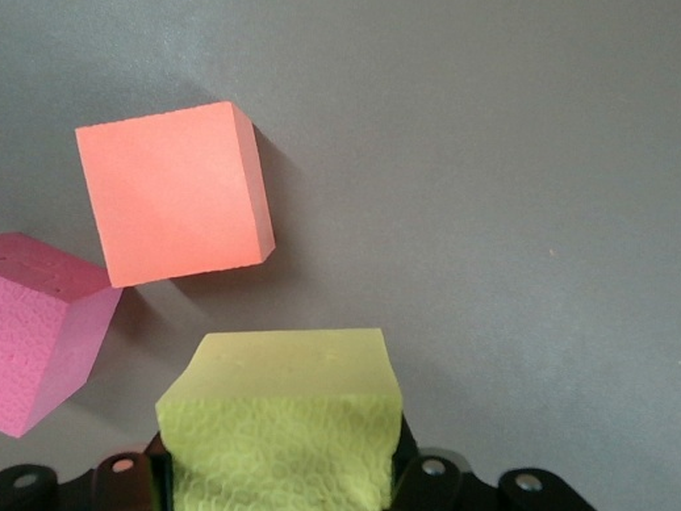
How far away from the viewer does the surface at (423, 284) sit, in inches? 10.1
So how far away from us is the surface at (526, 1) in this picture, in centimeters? 24.3
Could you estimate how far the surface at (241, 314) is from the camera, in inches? 10.0
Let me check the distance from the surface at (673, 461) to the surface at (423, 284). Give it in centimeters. 16.2
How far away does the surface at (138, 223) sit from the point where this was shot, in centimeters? 19.0
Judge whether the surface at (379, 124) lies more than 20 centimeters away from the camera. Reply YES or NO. YES
